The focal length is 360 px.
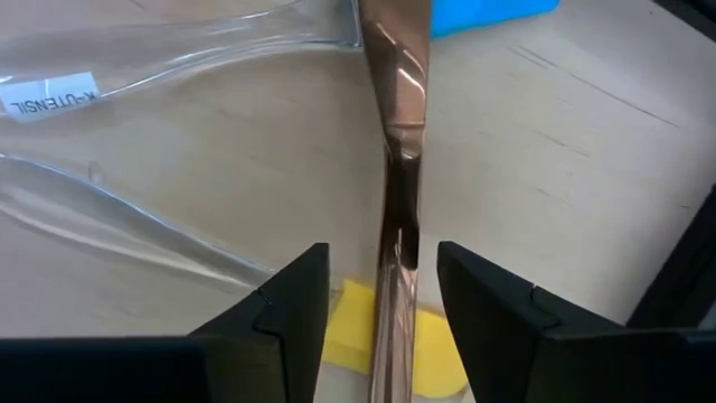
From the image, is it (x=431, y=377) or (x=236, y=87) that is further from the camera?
(x=431, y=377)

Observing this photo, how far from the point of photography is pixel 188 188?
113 millimetres

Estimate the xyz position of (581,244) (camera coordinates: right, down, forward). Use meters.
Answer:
(0.084, 0.017, 0.135)

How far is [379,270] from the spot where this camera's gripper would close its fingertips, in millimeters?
15

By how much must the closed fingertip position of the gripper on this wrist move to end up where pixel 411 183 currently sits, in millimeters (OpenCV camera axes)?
(7, -24, 8)

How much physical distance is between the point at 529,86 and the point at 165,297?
0.456 ft

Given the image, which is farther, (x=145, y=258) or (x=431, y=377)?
(x=431, y=377)

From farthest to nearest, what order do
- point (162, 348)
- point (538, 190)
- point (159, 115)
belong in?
point (538, 190) → point (159, 115) → point (162, 348)

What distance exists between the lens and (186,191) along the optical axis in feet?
0.37

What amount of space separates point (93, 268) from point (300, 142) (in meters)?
0.08

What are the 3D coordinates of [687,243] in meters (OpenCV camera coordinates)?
(0.126, 0.017, 0.138)

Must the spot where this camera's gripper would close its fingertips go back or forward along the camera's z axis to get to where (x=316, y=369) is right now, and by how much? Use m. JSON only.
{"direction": "back", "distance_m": 0.023}

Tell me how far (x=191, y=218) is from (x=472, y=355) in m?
0.09

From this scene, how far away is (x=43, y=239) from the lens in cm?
11.1

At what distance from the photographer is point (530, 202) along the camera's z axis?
0.422ft

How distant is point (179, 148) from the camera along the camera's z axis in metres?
0.11

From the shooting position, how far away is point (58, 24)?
9.8cm

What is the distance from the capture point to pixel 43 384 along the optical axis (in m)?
0.03

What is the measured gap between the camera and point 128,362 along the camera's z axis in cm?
3.4

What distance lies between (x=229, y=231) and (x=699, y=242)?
0.559 ft

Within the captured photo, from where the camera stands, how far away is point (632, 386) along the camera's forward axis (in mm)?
44

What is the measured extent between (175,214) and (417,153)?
3.11 inches

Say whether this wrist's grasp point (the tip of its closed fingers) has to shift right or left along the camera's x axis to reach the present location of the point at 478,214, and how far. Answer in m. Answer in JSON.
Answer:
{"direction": "right", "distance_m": 0.032}

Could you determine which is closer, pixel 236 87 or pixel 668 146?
pixel 236 87

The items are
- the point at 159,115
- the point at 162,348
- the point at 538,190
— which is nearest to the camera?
the point at 162,348

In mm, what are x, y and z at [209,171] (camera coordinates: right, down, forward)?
(-46, -9, 113)

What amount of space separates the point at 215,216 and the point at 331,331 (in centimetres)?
5.5
